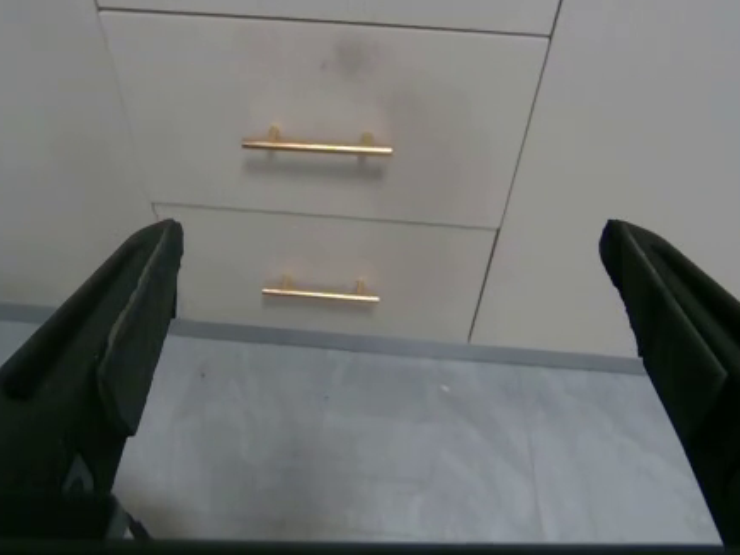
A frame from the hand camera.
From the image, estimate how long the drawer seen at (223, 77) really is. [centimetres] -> It comes to about 40.3 centimetres.
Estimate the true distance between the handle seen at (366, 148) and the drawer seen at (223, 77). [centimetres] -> Straight line: 15.6 centimetres.
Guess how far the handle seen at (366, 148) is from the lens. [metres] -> About 0.566 metres.
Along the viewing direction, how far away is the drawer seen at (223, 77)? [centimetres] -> It's about 53.6 centimetres away.
